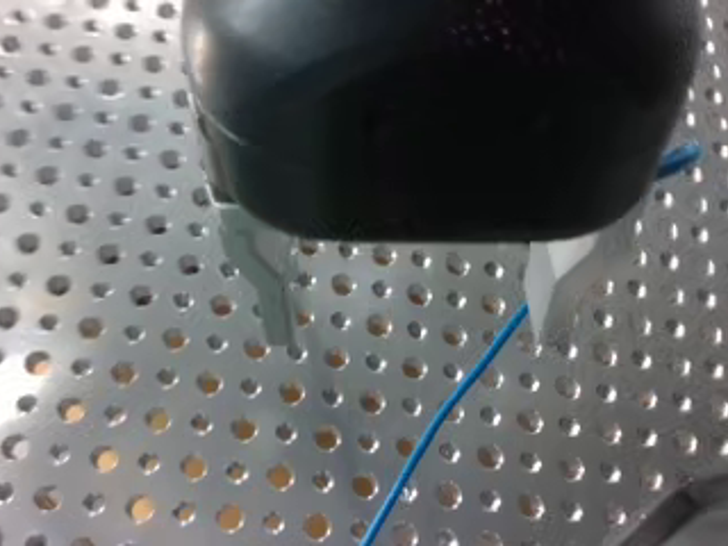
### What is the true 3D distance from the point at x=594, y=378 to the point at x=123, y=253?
Around 0.178 metres

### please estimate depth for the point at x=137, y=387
Around 0.233 metres

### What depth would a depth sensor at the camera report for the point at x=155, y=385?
Around 0.234 metres

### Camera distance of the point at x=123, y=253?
Around 0.251 metres

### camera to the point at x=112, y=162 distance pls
Around 0.265 metres

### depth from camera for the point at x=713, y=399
Around 0.255 metres

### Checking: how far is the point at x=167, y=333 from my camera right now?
Around 0.241 metres

